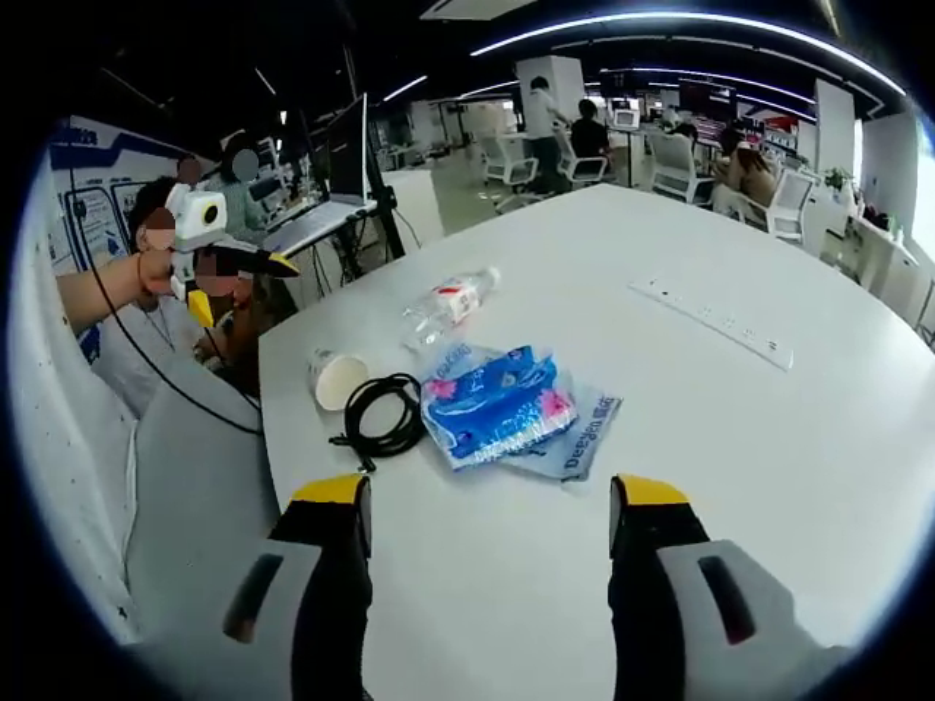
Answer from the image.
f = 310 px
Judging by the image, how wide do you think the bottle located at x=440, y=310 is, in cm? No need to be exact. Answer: 6 cm
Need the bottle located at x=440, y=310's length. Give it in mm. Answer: 149 mm
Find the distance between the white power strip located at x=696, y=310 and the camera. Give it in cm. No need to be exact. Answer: 38 cm
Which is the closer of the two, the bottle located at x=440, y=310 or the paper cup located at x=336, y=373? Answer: the paper cup
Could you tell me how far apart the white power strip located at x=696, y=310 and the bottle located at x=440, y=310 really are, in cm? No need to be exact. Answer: 37 cm
